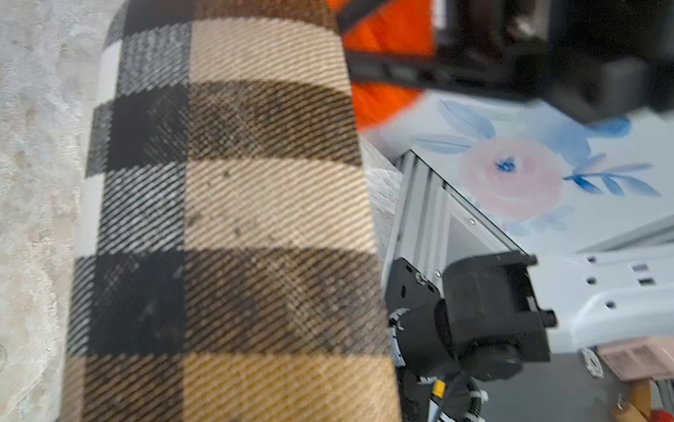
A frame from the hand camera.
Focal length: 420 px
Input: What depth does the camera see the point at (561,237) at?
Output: ~75.9 cm.
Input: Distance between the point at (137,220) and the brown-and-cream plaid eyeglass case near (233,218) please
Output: ~1.8 cm.
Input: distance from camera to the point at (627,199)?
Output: ~69.2 cm.
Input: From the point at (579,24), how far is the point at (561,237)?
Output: ~67.9 cm.
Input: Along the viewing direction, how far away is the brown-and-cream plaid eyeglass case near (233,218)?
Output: ~7.3 cm.
